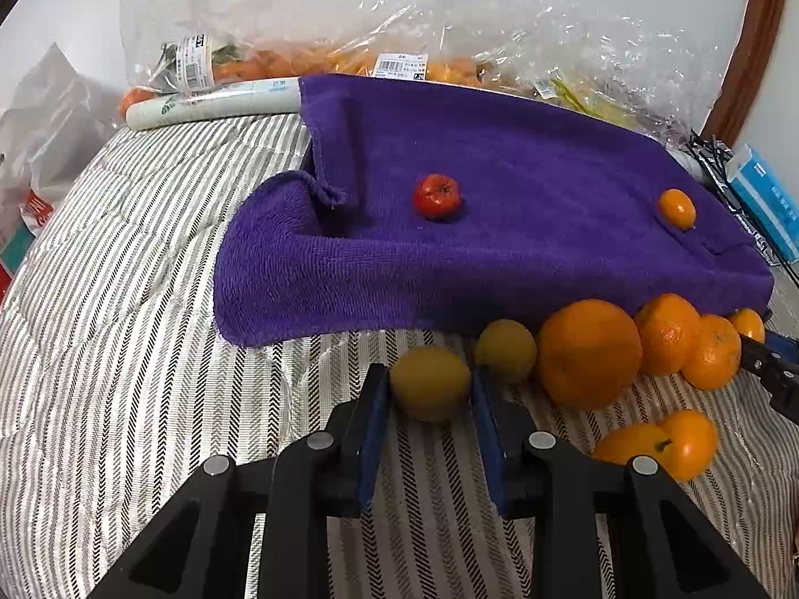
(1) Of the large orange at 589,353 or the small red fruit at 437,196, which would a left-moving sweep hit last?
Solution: the small red fruit
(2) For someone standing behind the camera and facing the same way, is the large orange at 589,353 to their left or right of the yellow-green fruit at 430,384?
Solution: right
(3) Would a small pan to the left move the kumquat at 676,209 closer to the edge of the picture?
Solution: yes
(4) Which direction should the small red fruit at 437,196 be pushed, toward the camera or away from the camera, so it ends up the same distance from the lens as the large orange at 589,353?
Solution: toward the camera
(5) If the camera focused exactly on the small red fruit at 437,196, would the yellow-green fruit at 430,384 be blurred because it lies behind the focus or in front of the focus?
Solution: in front of the focus
